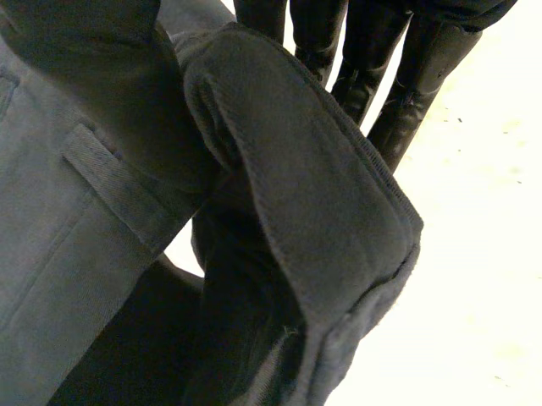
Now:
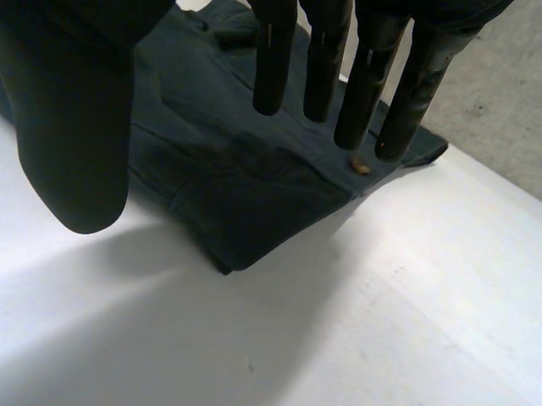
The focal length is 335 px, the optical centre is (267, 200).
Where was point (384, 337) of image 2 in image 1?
out of view
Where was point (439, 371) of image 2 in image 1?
out of view
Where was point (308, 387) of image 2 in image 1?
out of view
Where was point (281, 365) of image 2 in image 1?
out of view
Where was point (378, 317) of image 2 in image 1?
out of view
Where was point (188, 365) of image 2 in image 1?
out of view
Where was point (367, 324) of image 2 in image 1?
out of view
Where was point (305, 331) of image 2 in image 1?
out of view
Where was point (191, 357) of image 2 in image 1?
out of view
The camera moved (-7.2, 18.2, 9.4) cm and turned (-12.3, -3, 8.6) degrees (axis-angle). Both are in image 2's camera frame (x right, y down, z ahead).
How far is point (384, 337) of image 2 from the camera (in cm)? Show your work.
Same point in image 1: out of view, so can't triangulate
Estimated depth ≈ 15.1 cm
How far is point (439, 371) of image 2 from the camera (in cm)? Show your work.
Same point in image 1: out of view, so can't triangulate
Estimated depth ≈ 14.9 cm
